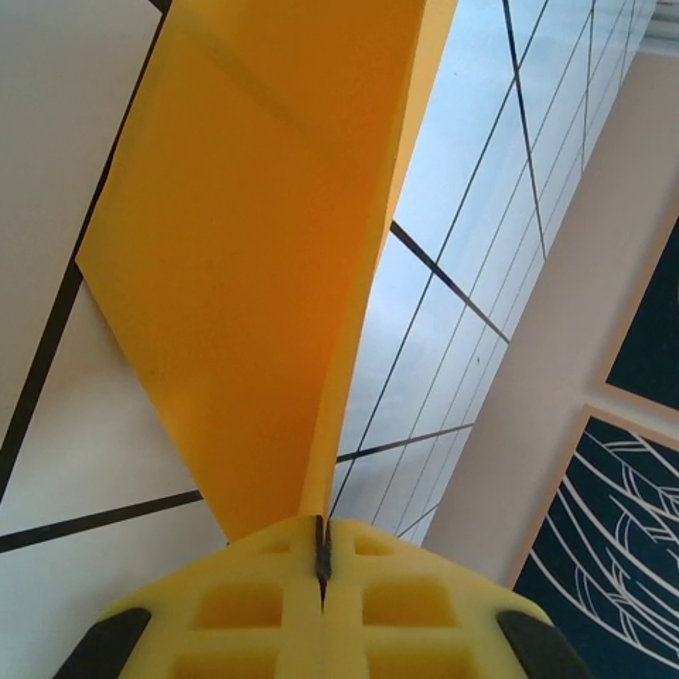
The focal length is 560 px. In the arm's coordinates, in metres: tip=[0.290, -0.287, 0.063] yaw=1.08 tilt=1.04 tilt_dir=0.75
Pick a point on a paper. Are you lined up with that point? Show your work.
Paper: at (260, 255)
Spot straight below the gripper: (102, 417)
Offset right in the picture ≈ 0.028 m
Offset up in the picture ≈ 0.032 m
Picture right, in the arm's axes = (cos(yaw), sin(yaw)) = (cos(1.08), sin(1.08)) = (0.471, 0.882)
Picture up, in the arm's axes = (-sin(yaw), cos(yaw)) = (-0.882, 0.471)
Move = offset right · picture right + offset up · picture up = 0.028 · (0.471, 0.882) + 0.032 · (-0.882, 0.471) = (-0.015, 0.040) m
New position = tip + move = (0.290, -0.287) + (-0.015, 0.040) = (0.275, -0.247) m
Length of the move = √((-0.015)² + 0.040²) = 0.043 m
Lined up (within 0.02 m)? 0.043 ≥ 0.02, so no
